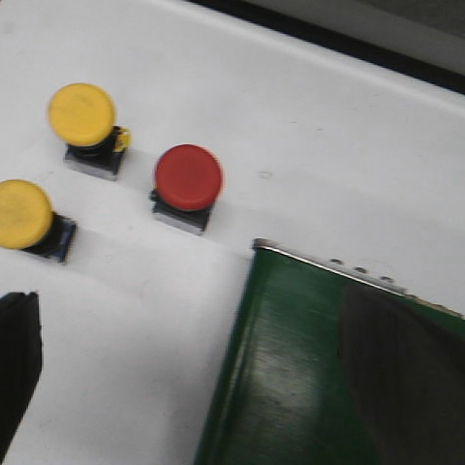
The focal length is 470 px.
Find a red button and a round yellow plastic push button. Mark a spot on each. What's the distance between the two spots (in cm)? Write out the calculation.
Red button: at (187, 173), depth ≈ 26.0 cm
Round yellow plastic push button: at (82, 113), depth ≈ 26.6 cm
Gap across the image ≈ 6.8 cm
Depth gap = 26.6 - 26.0 = 0.6 cm
Total distance = √(gap across the image² + depth gap²) = √(6.8² + 0.6²) = 6.8 cm
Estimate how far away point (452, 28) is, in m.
0.316
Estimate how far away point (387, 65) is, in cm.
37.2
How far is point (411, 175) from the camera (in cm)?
34.7
